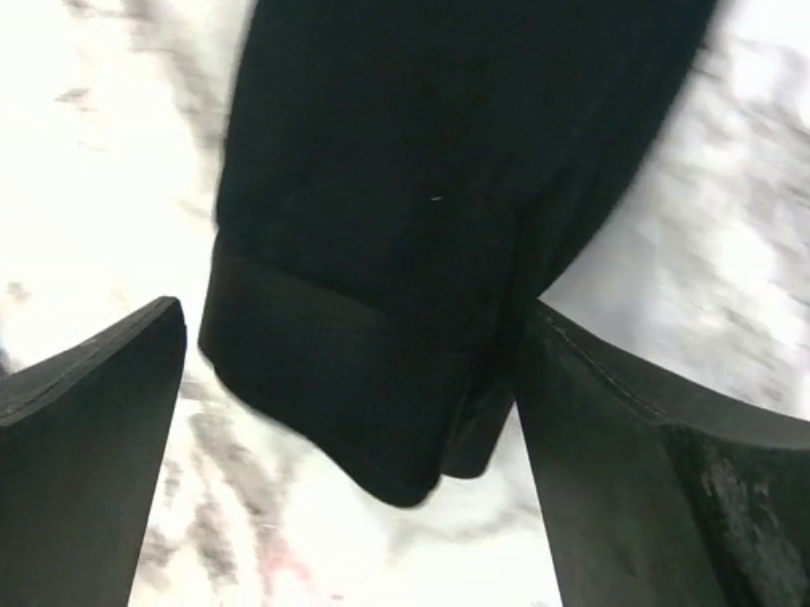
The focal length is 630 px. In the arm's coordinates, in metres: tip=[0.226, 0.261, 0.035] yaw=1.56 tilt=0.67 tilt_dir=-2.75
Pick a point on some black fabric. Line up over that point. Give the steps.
Black fabric: at (479, 23)
Where the gripper would land: (343, 307)
Error right in the image ≈ 0.028 m
Error up in the image ≈ 0.064 m
Image right, in the arm's axes = (cos(yaw), sin(yaw)) = (cos(1.56), sin(1.56)) = (0.011, 1.000)
Image up, in the arm's axes = (-sin(yaw), cos(yaw)) = (-1.000, 0.011)
Move = error right · image right + error up · image up = 0.028 · (0.011, 1.000) + 0.064 · (-1.000, 0.011) = (-0.064, 0.029) m
Goal = tip + move = (0.226, 0.261) + (-0.064, 0.029) = (0.162, 0.290) m
Distance to move = √((-0.064)² + 0.029²) = 0.070 m
Lined up before the move (within 0.02 m)? 0.070 ≥ 0.02, so no
